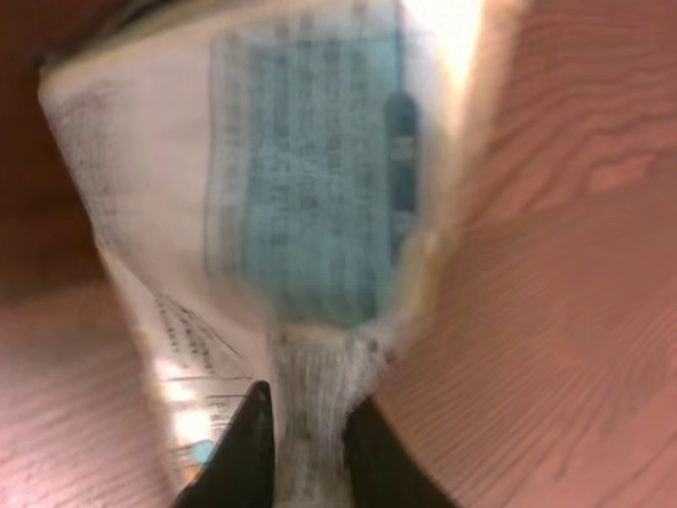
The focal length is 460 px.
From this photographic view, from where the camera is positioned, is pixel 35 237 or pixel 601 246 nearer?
pixel 35 237

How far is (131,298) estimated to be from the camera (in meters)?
0.149

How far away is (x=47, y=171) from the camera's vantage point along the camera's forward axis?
133 mm

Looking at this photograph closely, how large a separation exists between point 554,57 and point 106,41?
0.285 meters

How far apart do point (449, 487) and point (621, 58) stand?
34.3 cm

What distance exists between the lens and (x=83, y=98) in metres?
0.136

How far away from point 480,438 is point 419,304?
9.3 cm

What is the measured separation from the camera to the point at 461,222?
0.838ft

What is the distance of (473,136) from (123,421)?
0.728 ft

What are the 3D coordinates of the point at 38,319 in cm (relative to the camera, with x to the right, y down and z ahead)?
(-9.2, 2.0, 13.2)

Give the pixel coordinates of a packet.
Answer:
(301, 212)

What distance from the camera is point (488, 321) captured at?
10.61 inches

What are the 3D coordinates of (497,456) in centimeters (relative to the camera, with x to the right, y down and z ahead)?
(9.2, 11.8, 27.5)

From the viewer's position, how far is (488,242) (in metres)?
0.270

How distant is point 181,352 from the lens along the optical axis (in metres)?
0.157

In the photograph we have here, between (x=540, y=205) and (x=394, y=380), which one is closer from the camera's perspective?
(x=394, y=380)

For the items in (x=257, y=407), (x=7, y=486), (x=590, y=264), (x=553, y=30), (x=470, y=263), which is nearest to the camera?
(x=257, y=407)

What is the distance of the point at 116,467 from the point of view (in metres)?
0.146
